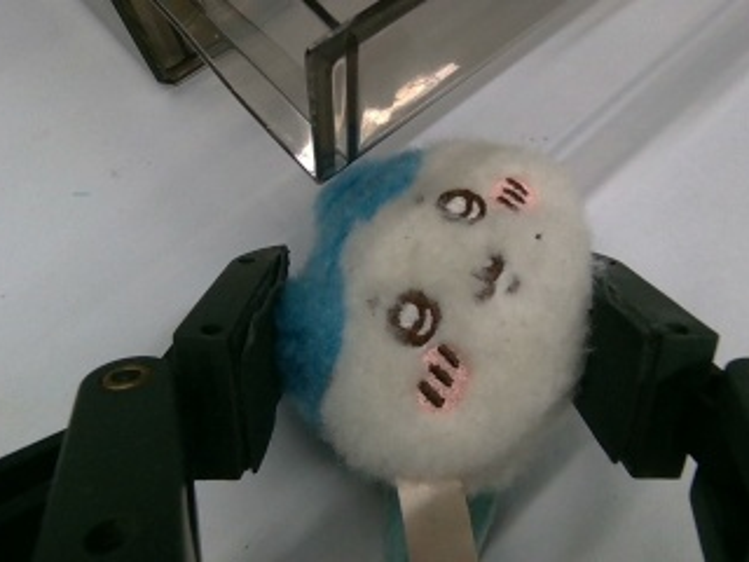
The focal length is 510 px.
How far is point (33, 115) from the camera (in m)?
0.127
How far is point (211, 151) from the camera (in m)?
0.124
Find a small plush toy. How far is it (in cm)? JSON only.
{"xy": [434, 305], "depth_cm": 6.7}
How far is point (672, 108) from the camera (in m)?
0.131
